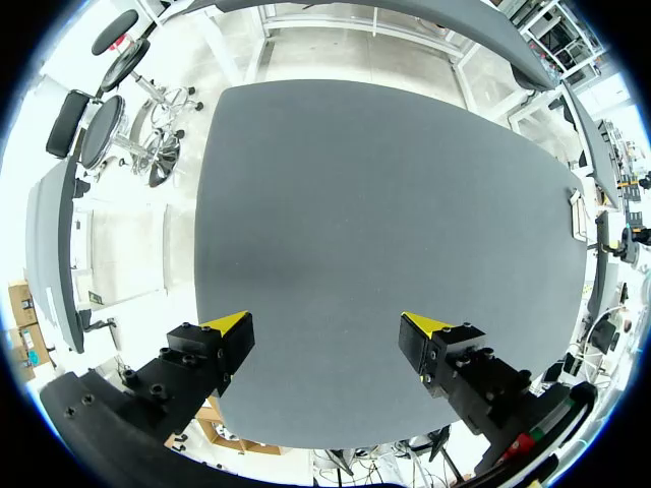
Question: How far does the camera sit from the surface at x=327, y=199?
Answer: 289 mm.

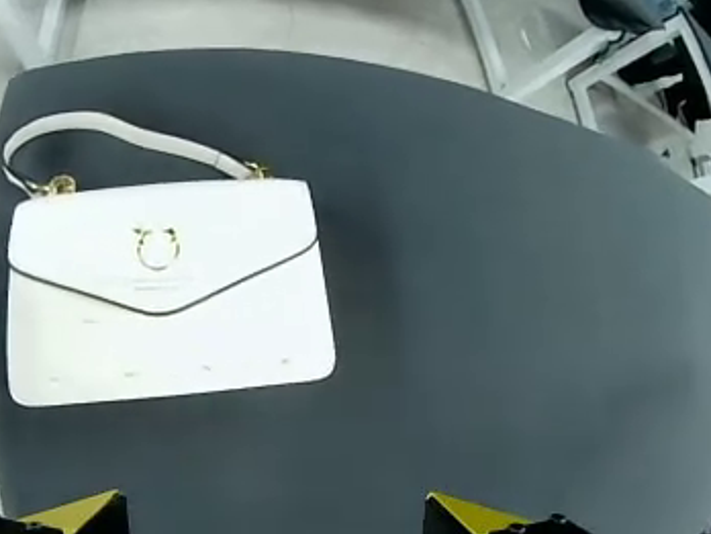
Question: How far does the camera sit from the surface at x=60, y=166?
Answer: 271 mm.

